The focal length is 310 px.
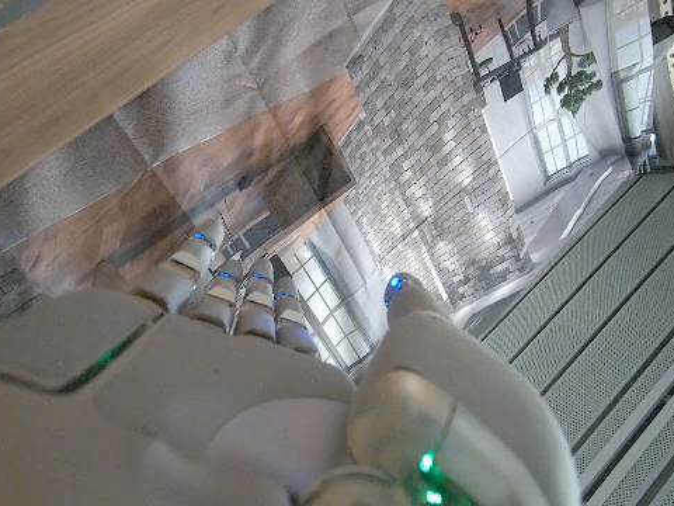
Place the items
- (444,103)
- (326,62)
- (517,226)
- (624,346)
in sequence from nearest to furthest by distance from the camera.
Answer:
1. (326,62)
2. (444,103)
3. (517,226)
4. (624,346)

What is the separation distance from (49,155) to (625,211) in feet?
8.315

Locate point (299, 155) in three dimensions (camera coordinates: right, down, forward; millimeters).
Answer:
(-72, -168, 580)

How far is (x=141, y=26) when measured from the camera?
32.4 cm

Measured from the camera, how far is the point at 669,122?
186.3 cm

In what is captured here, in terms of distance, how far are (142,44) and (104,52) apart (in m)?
0.050

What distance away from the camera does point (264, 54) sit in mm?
532

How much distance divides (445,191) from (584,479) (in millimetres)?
1055

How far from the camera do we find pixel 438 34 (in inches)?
26.66

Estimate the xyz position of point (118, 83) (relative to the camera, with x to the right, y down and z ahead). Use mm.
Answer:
(-283, -202, 388)

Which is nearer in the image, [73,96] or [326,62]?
[73,96]

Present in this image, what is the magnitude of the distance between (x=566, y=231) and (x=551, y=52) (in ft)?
1.421

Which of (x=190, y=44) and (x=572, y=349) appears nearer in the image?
(x=190, y=44)

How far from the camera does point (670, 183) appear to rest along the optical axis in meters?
1.885

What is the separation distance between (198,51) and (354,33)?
0.946 ft

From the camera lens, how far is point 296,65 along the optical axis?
55.7cm

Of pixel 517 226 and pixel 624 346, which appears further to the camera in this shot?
pixel 624 346

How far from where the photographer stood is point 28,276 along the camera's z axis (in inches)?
16.61

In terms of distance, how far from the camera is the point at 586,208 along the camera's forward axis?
3.129 feet

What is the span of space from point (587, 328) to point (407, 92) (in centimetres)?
141.1

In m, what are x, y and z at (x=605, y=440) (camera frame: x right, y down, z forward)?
(0.922, 0.600, 1.125)

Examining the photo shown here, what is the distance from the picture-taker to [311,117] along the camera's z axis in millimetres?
578

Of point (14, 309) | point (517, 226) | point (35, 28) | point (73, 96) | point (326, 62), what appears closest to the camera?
point (35, 28)
